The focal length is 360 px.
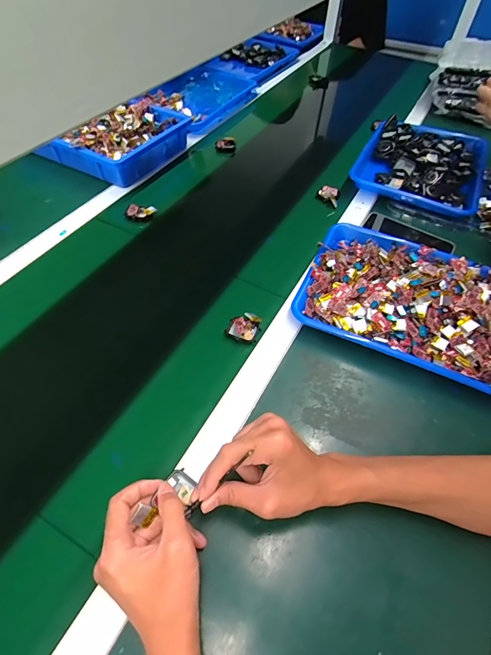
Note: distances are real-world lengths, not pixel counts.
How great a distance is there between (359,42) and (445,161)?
108.5 cm

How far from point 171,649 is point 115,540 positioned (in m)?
0.09

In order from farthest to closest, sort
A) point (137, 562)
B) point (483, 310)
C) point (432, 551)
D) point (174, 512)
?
point (483, 310), point (432, 551), point (174, 512), point (137, 562)

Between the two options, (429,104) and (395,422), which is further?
(429,104)

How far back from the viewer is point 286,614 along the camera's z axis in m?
0.34

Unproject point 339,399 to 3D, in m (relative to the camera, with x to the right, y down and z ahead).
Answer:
(0.121, 0.093, 0.468)

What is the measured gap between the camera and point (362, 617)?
33.9 centimetres

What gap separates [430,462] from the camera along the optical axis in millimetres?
369

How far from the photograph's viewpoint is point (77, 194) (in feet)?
2.39

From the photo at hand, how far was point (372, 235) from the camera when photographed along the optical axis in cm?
62.0

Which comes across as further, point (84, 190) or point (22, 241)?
point (84, 190)

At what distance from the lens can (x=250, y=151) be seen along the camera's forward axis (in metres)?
1.26

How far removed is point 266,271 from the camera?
609 mm

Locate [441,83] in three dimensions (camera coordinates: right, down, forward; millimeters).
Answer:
(513, -638, 953)

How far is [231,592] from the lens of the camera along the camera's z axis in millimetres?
344

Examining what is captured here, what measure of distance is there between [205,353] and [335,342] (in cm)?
18.1

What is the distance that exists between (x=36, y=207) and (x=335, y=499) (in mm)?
720

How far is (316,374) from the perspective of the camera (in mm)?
489

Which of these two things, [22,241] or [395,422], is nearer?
[395,422]

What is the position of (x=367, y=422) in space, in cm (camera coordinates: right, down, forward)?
(15.1, 11.8, 45.0)

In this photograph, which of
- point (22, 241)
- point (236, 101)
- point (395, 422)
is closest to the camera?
point (395, 422)

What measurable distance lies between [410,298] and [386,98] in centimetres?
72.1

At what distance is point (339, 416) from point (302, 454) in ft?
0.47
